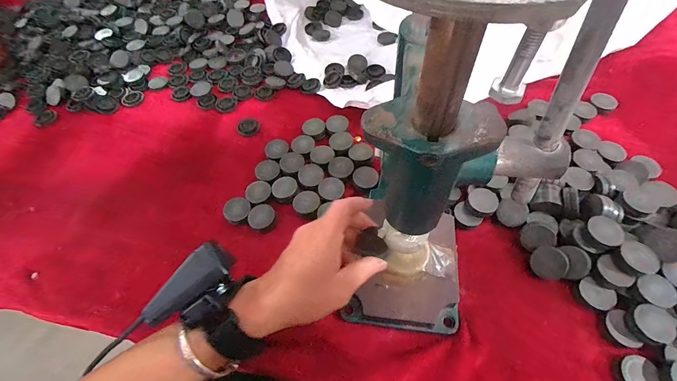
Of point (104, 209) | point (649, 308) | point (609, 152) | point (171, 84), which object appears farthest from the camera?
point (104, 209)

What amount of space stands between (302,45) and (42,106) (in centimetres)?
44.7

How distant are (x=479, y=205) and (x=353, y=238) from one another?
160 millimetres

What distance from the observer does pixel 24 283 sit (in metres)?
0.723

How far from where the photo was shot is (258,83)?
52.1cm

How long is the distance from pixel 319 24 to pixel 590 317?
60.0 cm

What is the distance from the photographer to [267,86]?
20.36 inches

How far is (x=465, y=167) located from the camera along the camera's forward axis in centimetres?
19.8

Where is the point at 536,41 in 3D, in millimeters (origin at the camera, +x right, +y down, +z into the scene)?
(74, -56, 119)

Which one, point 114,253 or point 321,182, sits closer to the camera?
point 321,182

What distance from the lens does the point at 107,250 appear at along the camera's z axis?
2.629 feet

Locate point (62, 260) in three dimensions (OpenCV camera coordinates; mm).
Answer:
(-656, 167, 753)

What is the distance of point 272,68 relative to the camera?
21.01 inches

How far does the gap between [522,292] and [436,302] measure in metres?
0.098

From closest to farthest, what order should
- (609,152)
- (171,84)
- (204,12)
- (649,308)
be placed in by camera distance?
(649,308), (609,152), (171,84), (204,12)

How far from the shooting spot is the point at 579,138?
0.404m

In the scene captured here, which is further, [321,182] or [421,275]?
[321,182]

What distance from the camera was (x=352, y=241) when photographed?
12.22 inches

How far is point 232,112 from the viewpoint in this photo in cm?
49.8

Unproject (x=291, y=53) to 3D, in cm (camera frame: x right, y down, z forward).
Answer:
(-8.2, -24.0, 55.6)

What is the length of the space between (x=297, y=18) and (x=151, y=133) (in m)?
0.350

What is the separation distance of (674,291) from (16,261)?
108.6cm
